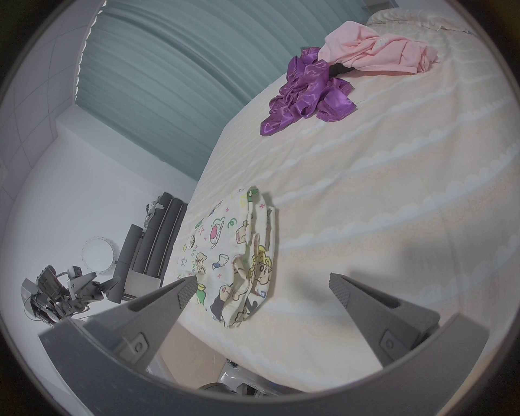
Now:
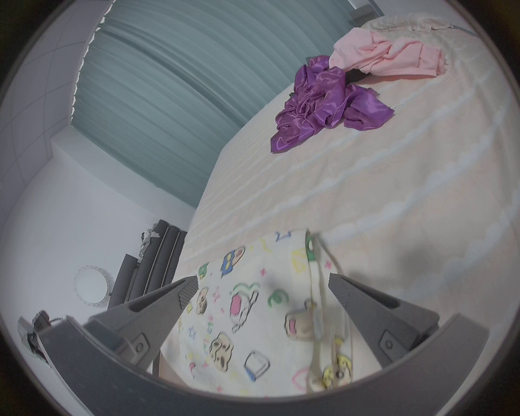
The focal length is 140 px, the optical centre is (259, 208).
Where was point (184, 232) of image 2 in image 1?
[186, 204]
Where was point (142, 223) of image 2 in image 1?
[147, 195]
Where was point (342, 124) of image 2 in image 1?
[315, 115]
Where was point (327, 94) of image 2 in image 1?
[309, 86]
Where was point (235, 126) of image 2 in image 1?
[239, 104]
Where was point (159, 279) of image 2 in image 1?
[162, 247]
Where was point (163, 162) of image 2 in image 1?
[168, 137]
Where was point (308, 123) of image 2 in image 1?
[289, 112]
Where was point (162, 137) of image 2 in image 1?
[167, 113]
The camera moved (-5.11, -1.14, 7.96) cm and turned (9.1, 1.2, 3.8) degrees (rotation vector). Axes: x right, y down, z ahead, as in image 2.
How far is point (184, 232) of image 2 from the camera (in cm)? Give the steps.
Same point in image 1: (186, 204)
Lens distortion: too large to triangulate
Depth ≈ 192.3 cm
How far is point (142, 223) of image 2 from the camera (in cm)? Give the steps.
Same point in image 1: (147, 195)
Lens distortion: too large to triangulate
Depth ≈ 172.1 cm
